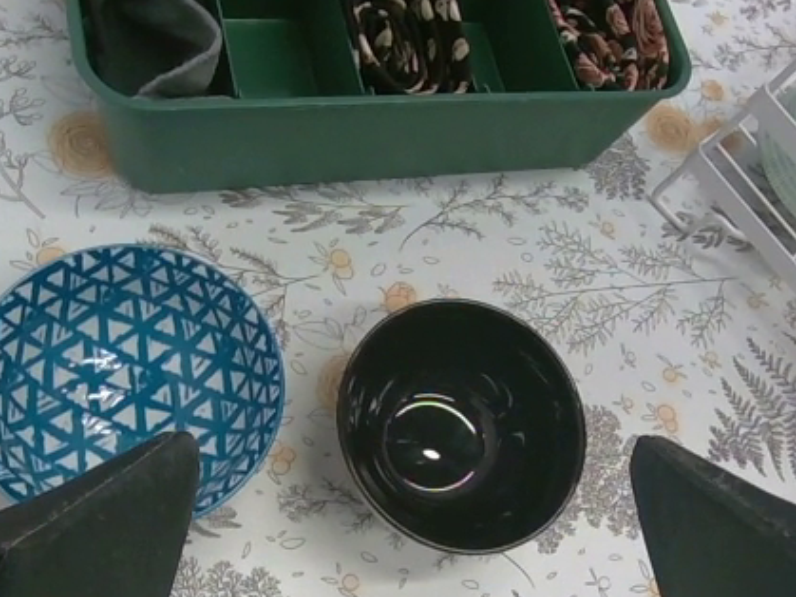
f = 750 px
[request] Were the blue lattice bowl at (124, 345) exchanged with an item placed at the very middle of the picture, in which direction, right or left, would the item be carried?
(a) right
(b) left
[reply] b
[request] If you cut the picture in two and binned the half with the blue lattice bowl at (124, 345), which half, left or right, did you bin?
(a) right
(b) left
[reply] b
